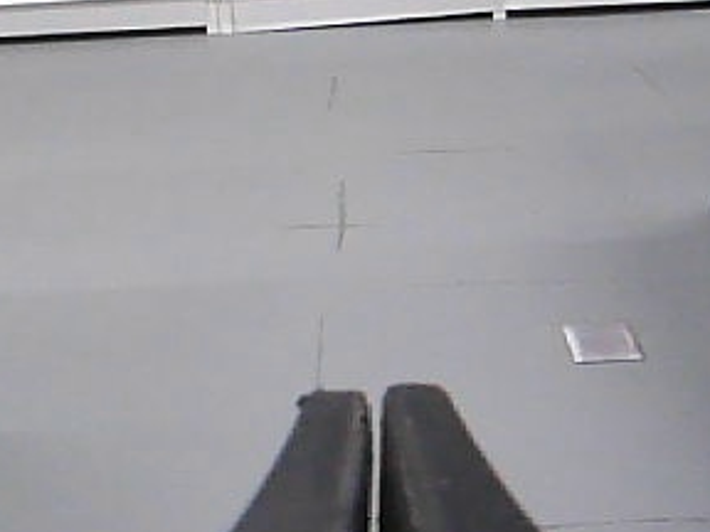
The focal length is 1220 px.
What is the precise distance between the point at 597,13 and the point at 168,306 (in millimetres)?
2247

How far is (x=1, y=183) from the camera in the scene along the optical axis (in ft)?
9.410

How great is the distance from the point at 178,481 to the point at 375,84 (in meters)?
1.838

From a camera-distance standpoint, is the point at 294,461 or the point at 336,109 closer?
the point at 294,461

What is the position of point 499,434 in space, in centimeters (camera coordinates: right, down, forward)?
(21.4, 25.1, 183.6)

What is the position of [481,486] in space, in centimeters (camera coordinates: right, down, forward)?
(1.0, 1.7, 9.5)

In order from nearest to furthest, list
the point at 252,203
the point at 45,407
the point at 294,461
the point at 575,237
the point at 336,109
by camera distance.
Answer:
1. the point at 294,461
2. the point at 45,407
3. the point at 575,237
4. the point at 252,203
5. the point at 336,109

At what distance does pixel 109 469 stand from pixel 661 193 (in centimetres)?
137.0

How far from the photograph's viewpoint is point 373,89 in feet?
10.993

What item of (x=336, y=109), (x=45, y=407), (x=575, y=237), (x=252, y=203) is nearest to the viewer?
(x=45, y=407)

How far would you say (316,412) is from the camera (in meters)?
0.116

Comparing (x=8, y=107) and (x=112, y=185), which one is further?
(x=8, y=107)

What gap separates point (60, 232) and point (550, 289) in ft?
3.436

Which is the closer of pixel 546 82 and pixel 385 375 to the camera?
pixel 385 375

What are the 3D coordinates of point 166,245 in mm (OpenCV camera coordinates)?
(-387, -43, 2498)

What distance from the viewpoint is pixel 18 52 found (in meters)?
3.865

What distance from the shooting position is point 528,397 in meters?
1.927

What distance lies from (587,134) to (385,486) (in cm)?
292.4

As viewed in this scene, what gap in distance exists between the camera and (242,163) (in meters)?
2.903

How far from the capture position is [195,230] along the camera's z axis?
256.7 cm

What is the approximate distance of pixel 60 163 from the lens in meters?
2.966

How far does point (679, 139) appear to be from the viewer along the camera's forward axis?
2.905m

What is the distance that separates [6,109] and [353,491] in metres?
3.434
